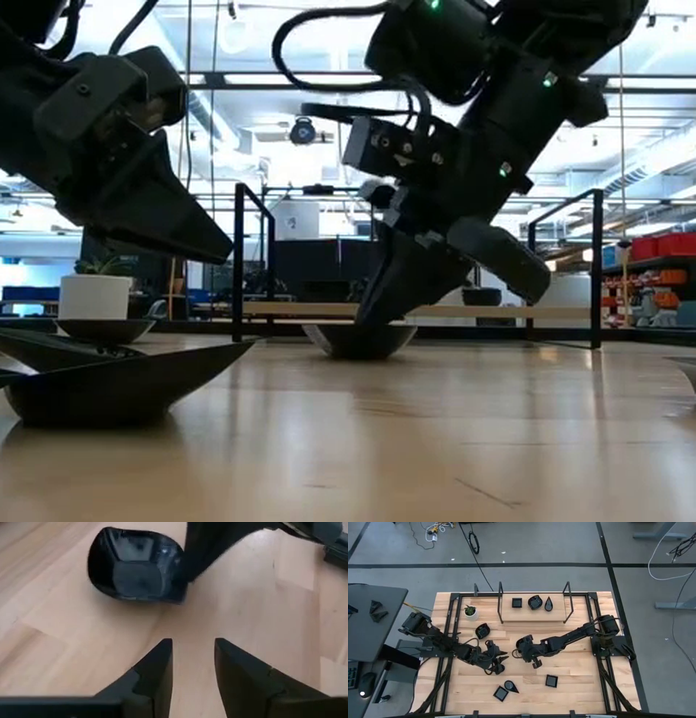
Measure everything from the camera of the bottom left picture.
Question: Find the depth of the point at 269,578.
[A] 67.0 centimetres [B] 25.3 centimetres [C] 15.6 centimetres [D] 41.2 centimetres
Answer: B

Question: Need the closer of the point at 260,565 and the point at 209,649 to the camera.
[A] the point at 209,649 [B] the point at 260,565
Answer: A

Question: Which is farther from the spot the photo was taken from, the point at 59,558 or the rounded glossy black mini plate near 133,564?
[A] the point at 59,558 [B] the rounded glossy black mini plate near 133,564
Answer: A

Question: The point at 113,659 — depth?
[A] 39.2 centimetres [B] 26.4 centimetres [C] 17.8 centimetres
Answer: C

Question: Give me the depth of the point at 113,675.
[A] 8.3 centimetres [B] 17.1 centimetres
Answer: B

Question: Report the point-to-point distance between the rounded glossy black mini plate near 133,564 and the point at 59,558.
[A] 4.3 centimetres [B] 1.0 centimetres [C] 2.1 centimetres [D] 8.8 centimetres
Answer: D

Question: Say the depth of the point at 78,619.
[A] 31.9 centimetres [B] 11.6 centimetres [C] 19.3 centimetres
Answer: C

